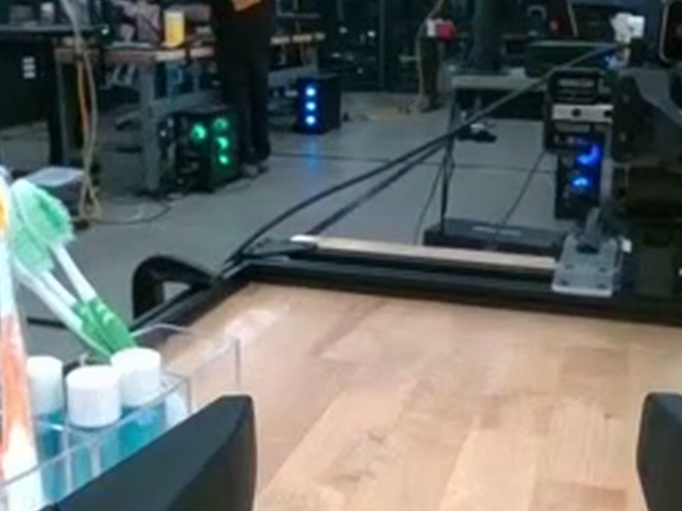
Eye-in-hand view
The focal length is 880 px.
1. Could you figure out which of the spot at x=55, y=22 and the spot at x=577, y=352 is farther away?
The spot at x=55, y=22.
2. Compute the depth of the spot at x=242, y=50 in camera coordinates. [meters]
About 4.92 meters.
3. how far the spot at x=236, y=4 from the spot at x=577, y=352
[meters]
About 4.48 meters.
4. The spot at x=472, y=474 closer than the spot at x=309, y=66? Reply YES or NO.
YES.
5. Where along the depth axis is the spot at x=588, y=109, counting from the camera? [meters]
About 0.58 meters.
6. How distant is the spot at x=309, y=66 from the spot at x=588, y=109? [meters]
About 5.01 meters.
